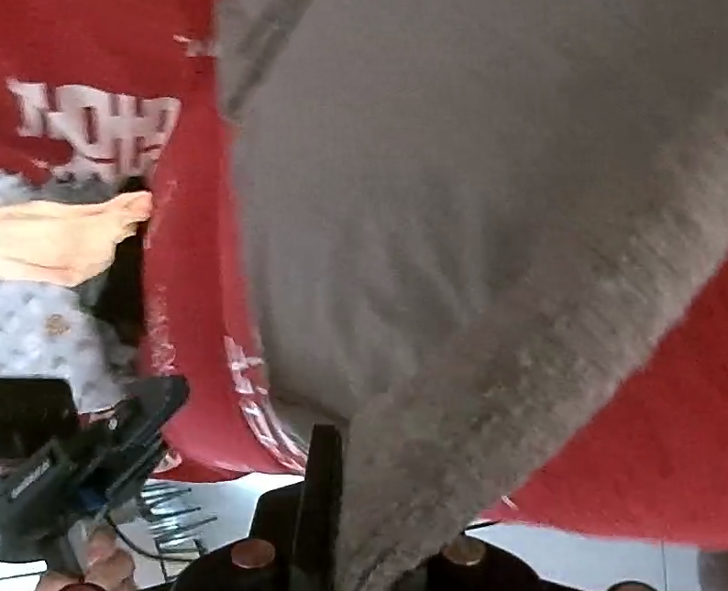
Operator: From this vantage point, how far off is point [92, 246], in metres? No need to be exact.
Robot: Estimated at 0.98 metres.
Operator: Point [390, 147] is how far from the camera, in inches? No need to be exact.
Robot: Close to 9 inches.
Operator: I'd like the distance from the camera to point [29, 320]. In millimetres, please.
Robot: Roughly 962 millimetres from the viewpoint.
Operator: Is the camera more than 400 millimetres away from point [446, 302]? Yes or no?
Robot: No
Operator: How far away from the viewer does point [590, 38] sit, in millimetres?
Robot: Maybe 143 millimetres.
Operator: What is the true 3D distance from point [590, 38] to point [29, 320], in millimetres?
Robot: My estimate is 1095 millimetres.
